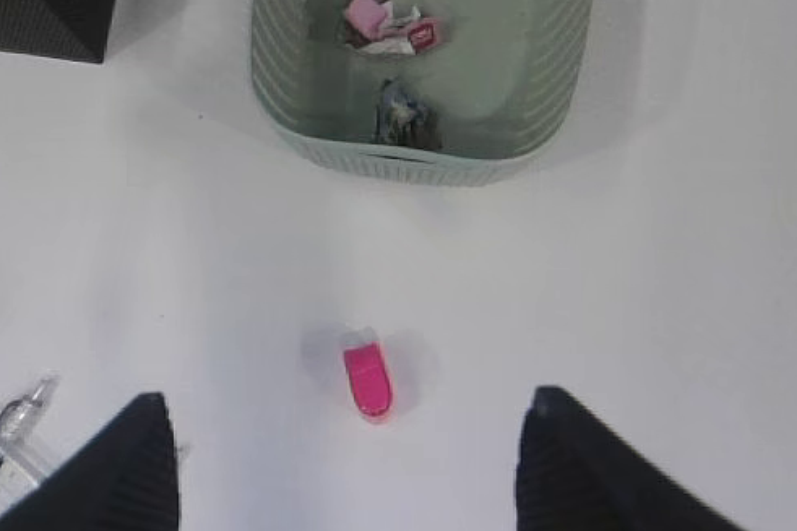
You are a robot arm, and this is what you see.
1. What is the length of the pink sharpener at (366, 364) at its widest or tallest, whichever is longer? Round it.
Around 4cm, longest side.
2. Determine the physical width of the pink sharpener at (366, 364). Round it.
Something like 2cm.
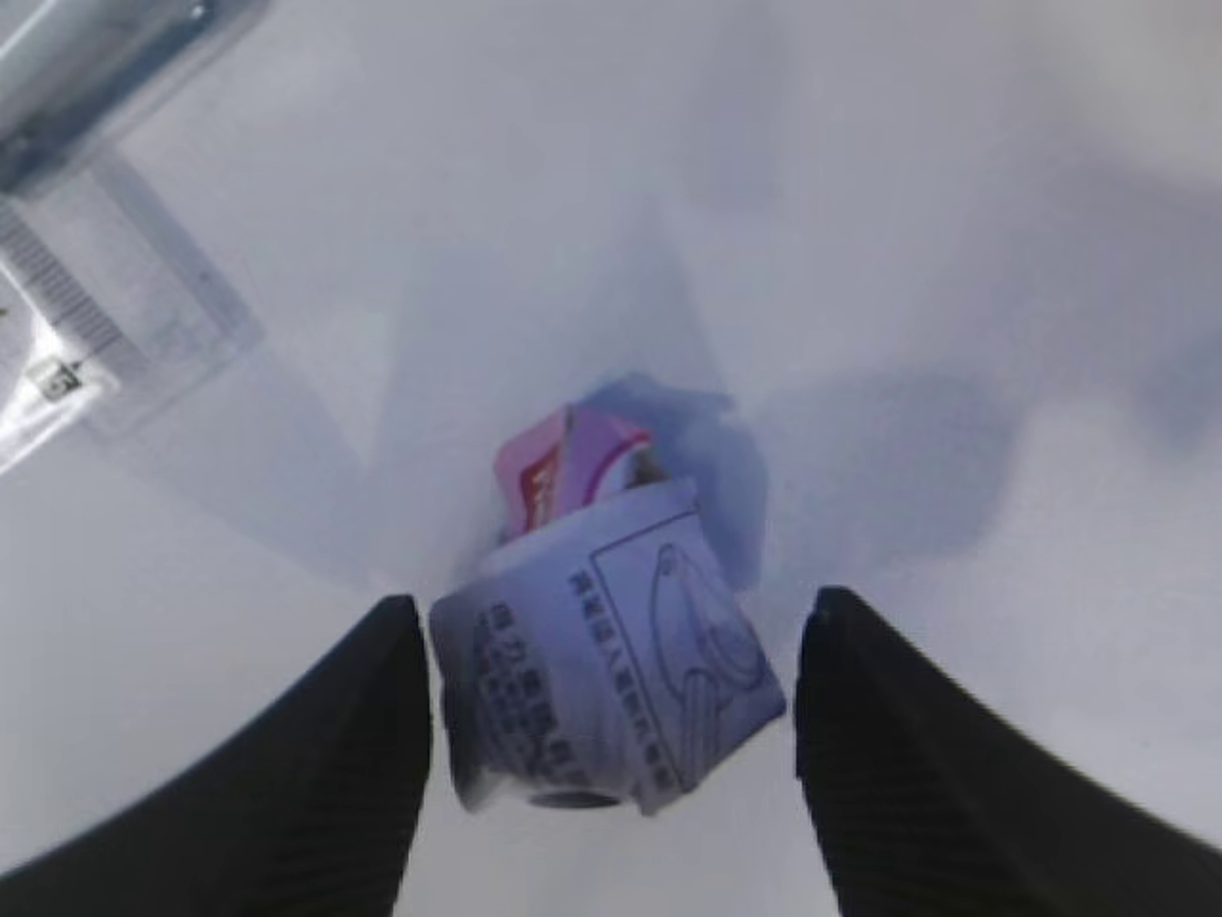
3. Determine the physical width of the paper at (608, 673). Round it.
Something like 4cm.
